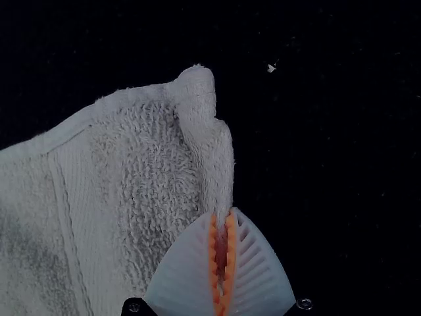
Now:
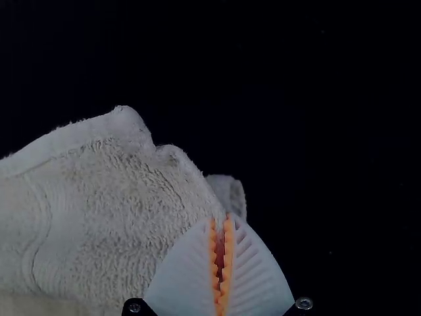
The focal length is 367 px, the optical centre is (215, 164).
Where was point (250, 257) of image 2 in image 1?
moved
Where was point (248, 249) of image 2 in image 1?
moved
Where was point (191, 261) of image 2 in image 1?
moved
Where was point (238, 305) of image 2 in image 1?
moved
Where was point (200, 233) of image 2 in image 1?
moved
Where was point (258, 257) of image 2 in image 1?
moved
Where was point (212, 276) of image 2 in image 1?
moved
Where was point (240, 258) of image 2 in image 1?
moved
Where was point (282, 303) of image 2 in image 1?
on the gripper
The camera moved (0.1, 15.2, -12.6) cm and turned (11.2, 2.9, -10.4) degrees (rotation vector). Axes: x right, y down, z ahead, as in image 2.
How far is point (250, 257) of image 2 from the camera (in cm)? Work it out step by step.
Same point in image 1: it moved, so can't triangulate
Estimated depth ≈ 10.5 cm
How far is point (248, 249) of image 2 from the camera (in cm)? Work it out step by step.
Same point in image 1: it moved, so can't triangulate
Estimated depth ≈ 10.8 cm
